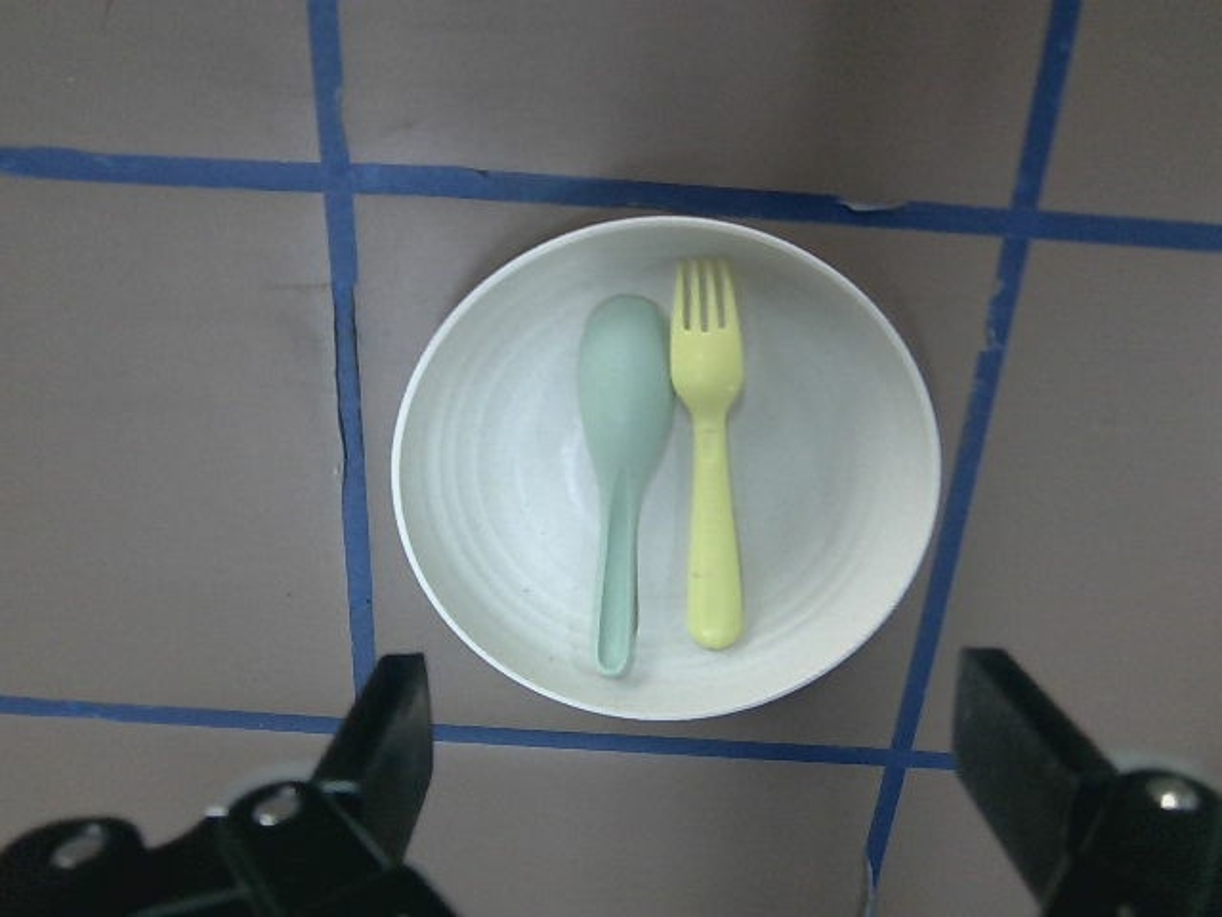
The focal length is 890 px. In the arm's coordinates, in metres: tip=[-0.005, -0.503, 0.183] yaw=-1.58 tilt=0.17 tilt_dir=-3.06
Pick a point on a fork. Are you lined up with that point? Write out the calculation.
Fork: pixel (707, 339)
Going straight down, the gripper lands at: (660, 383)
Error right in the image ≈ 0.017 m
Error up in the image ≈ 0.017 m
Image right, in the arm's axes = (cos(yaw), sin(yaw)) = (cos(-1.58), sin(-1.58)) = (-0.009, -1.000)
Image up, in the arm's axes = (-sin(yaw), cos(yaw)) = (1.000, -0.009)
Move = error right × image right + error up × image up = 0.017 × (-0.009, -1.000) + 0.017 × (1.000, -0.009) = (0.017, -0.017) m
Target = tip + move = (-0.005, -0.503) + (0.017, -0.017) = (0.012, -0.520) m
Length of the move = √(0.017² + (-0.017)²) = 0.024 m
Lined up (within 0.02 m)? 0.024 ≥ 0.02, so no
